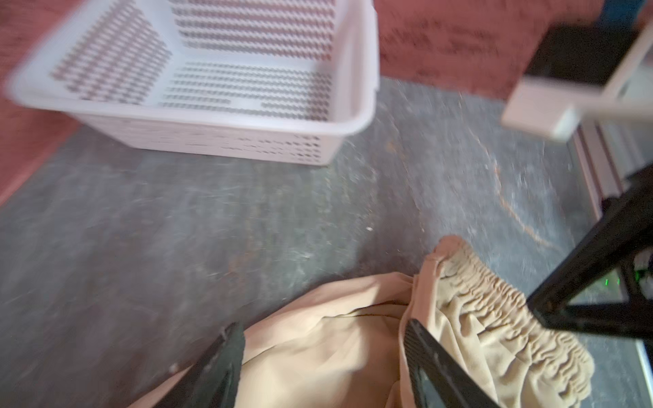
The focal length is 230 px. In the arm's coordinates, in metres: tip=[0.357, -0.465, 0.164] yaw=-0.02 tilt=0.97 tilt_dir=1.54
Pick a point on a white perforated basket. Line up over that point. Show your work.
White perforated basket: pixel (247, 123)
Spot straight below the gripper: (320, 337)
Gap right in the picture ≈ -0.065 m
Gap up in the picture ≈ 0.155 m
Picture right, in the arm's axes = (cos(yaw), sin(yaw)) = (cos(-0.02), sin(-0.02)) = (1.000, -0.020)
Picture up, in the arm's axes = (-sin(yaw), cos(yaw)) = (0.020, 1.000)
Move = gap right × picture right + gap up × picture up = -0.065 × (1.000, -0.020) + 0.155 × (0.020, 1.000) = (-0.062, 0.156) m
Target = tip + move = (0.357, -0.465) + (-0.062, 0.156) = (0.295, -0.309) m
Length of the move = √((-0.062)² + 0.156²) = 0.168 m
Lined up to begin with (within 0.02 m)? 0.168 ≥ 0.02, so no
